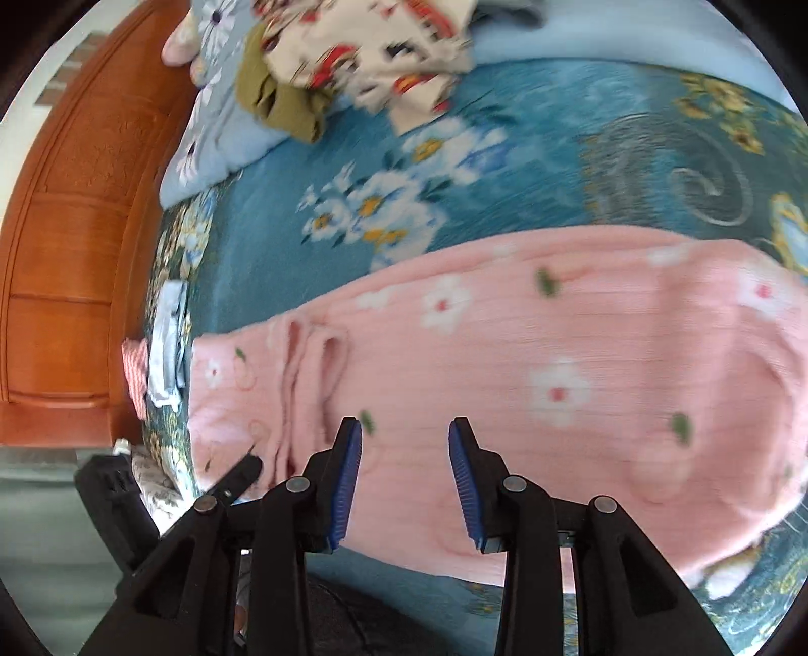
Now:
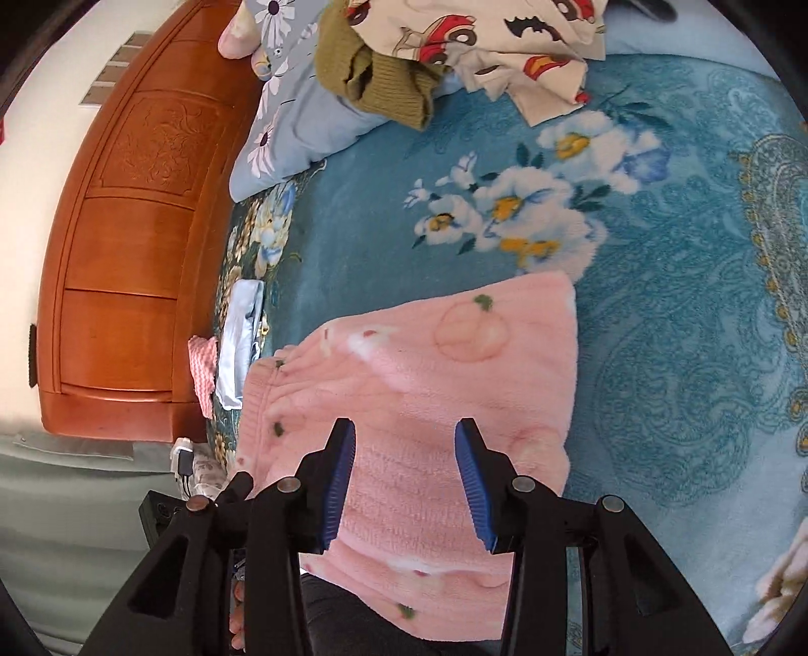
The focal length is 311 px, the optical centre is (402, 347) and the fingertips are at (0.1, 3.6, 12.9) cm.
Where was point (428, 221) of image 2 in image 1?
[313, 222]
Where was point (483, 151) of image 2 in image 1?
[360, 159]
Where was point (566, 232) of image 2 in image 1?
[413, 222]
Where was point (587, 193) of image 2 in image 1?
[434, 187]
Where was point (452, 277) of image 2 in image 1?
[327, 267]
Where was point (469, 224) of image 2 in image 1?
[343, 221]
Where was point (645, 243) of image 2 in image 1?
[477, 222]
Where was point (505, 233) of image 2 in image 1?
[368, 226]
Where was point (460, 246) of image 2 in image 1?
[335, 240]
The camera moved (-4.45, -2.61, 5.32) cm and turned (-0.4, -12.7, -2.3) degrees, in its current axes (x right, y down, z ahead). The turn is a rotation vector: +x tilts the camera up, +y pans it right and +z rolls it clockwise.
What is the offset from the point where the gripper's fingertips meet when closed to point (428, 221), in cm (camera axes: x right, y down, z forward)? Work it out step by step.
Same point in image 1: (313, 222)
Lens distortion: too large to triangulate
Estimated depth ≈ 26.5 cm
Right of the camera ≈ 2.3 cm
Down from the camera ≈ -11.4 cm
From the fingertips = (right, down, depth) - fingertips = (2.3, -11.4, 26.5) - (0.1, 3.6, 12.9) = (2.2, -15.0, 13.6) cm
Between the fingers? no
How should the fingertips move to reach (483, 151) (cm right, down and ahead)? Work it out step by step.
Same point in image 1: (360, 159)
Lens distortion: too large to triangulate
Estimated depth ≈ 22.2 cm
Right of the camera ≈ 6.9 cm
Down from the camera ≈ -16.9 cm
From the fingertips = (right, down, depth) - fingertips = (6.9, -16.9, 22.2) - (0.1, 3.6, 12.9) = (6.8, -20.5, 9.3) cm
Between the fingers? no
